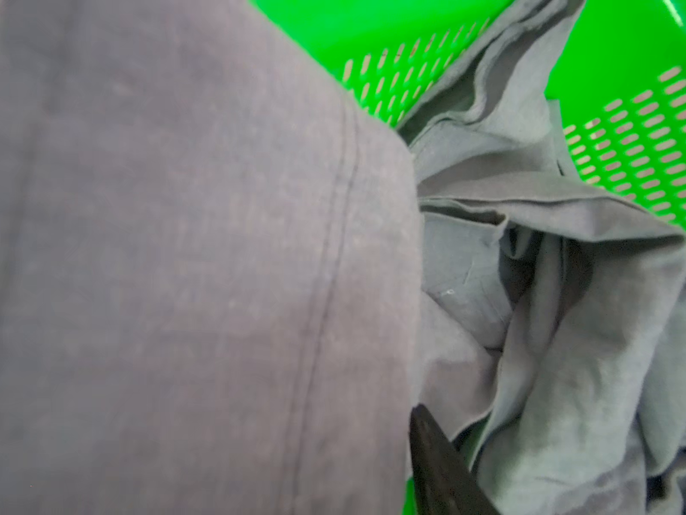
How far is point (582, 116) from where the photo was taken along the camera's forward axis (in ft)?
0.70

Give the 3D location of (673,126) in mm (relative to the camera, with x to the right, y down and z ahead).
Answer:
(218, -81, 184)

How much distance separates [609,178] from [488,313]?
0.16 m

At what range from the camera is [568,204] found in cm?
14.0

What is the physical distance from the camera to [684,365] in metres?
0.13

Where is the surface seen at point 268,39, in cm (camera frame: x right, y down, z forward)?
(-1.7, -4.8, 6.8)

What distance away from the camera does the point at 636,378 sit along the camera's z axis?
12.5cm

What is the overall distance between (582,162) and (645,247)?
0.13 m

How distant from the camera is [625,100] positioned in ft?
0.63

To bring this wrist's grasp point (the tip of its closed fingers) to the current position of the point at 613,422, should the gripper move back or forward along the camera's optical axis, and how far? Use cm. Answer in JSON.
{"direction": "forward", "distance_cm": 3.1}

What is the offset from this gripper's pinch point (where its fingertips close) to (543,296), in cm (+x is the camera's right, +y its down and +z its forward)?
(12.0, -2.9, 7.7)

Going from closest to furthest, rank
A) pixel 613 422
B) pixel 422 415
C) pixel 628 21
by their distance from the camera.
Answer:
pixel 422 415
pixel 613 422
pixel 628 21

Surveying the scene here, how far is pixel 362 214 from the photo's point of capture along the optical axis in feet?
0.28

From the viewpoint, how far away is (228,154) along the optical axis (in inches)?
2.47

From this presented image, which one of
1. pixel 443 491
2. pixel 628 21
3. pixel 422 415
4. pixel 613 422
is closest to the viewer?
pixel 443 491

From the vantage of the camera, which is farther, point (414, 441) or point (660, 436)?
point (660, 436)

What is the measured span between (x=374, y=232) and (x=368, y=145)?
0.02 m

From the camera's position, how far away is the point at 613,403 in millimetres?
124

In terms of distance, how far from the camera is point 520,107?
0.15 meters

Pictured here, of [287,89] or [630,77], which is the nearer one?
[287,89]

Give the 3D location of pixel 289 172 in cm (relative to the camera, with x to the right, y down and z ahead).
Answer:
(-1.3, -1.9, 7.1)

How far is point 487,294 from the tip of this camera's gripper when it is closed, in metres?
0.12

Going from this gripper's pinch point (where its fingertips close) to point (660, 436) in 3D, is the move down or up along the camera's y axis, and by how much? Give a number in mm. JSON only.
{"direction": "down", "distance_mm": 33}

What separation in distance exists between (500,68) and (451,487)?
15.9 centimetres

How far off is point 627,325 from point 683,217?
0.15 m

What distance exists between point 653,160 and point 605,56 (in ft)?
0.26

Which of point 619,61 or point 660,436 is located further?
point 619,61
